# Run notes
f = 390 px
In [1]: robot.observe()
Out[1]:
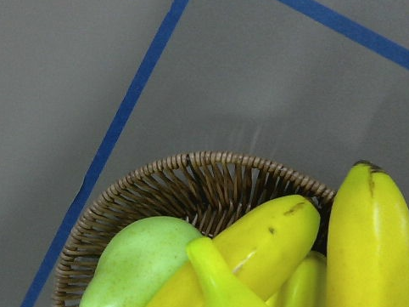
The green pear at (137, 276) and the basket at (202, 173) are 7.3 cm apart.
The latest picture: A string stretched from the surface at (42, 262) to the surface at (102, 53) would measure 17.3 cm.
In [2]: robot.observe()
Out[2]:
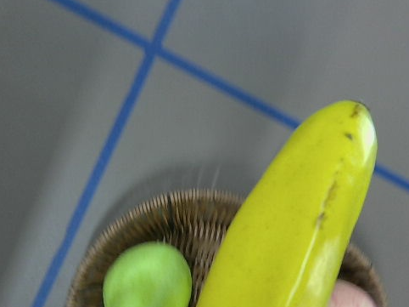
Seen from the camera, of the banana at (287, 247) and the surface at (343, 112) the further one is the surface at (343, 112).
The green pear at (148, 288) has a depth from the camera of 28.1 cm.
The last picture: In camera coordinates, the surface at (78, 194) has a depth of 35.2 cm.
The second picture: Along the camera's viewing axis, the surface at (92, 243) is 35.8 cm out.
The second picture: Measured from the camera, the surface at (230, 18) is 36.3 cm away.
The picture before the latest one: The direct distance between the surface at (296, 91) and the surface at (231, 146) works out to 5.6 cm.
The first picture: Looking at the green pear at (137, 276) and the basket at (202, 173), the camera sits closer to the green pear.
